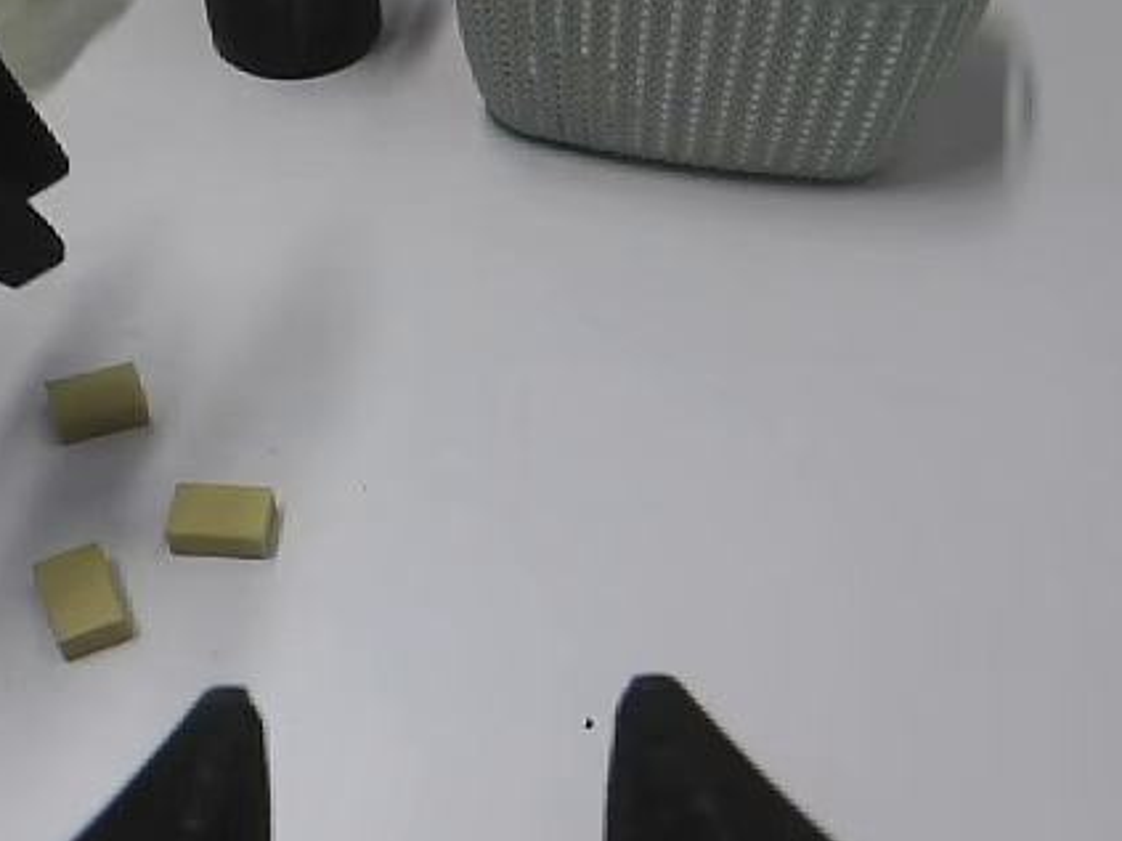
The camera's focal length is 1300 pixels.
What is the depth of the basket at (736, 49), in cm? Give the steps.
True size: about 17.6 cm
Edge pixels: (468, 53), (956, 53)
Apparent size = 956 - 468 = 488 px
Distance from the camera = focal length * true size / apparent size = 1300 * 17.6 / 488 = 46.9 cm
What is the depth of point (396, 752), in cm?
36.1
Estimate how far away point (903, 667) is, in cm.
37.3
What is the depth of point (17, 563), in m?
0.405
